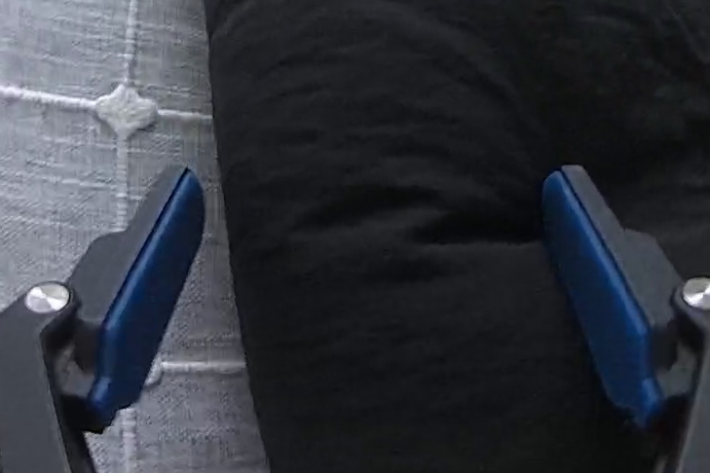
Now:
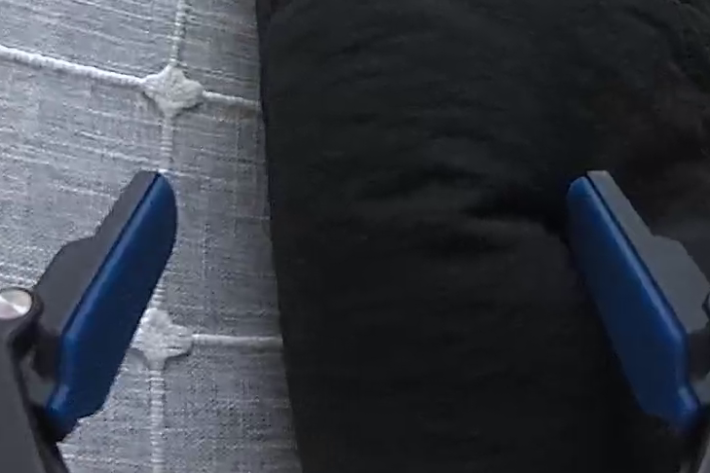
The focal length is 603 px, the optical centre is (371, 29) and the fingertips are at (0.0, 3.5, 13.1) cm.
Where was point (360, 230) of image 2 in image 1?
[306, 254]
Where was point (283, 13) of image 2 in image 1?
[225, 25]
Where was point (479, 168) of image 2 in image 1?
[438, 181]
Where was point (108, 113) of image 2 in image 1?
[61, 138]
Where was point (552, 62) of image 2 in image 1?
[511, 67]
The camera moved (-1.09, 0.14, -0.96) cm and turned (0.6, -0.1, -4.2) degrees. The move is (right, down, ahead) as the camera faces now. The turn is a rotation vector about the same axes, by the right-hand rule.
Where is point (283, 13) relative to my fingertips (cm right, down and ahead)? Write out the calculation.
Same point in image 1: (225, 25)
Lens distortion: small
Corrected for the turn = (225, 25) rotated by (-0.6, 0.1, 4.2) degrees = (227, 21)
Parallax in x = 227 - 283 = -56 px
Pixels from centre = 227 - 371 = -144 px
Depth = (focal length * move right - pixels from centre * move ahead) / parallax = (603 * (-1.09) - (-144) * (-0.96)) / (-56) = (-657.27 - 138.24) / (-56) = -795.51 / (-56) = 14.2 cm
Right of the camera = (x - centre x) * depth / focal length = (283 - 371) * 14.2 / 603 = -2.1 cm
Down from the camera = (y - centre y) * depth / focal length = (13 - 29) * 14.2 / 603 = -0.4 cm
Offset = (right, down, depth) - fingertips = (-2.1, -0.4, 14.2) - (0.0, 3.5, 13.1) = (-2.1, -3.9, 1.1) cm
Would the fingertips close on that exact spot? no
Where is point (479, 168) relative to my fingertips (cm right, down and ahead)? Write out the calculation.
Same point in image 1: (438, 181)
Lens distortion: small
Corrected for the turn = (438, 181) rotated by (-0.6, 0.1, 4.2) degrees = (428, 192)
Parallax in x = 428 - 479 = -51 px
Pixels from centre = 428 - 371 = 57 px
Depth = (focal length * move right - pixels from centre * move ahead) / parallax = (603 * (-1.09) - 57 * (-0.96)) / (-51) = (-657.27 - (-54.72)) / (-51) = -602.55 / (-51) = 11.8 cm
Right of the camera = (x - centre x) * depth / focal length = (479 - 371) * 11.8 / 603 = 2.1 cm
Down from the camera = (y - centre y) * depth / focal length = (168 - 29) * 11.8 / 603 = 2.7 cm
Offset = (right, down, depth) - fingertips = (2.1, 2.7, 11.8) - (0.0, 3.5, 13.1) = (2.1, -0.8, -1.3) cm
Would the fingertips close on that exact spot? maybe
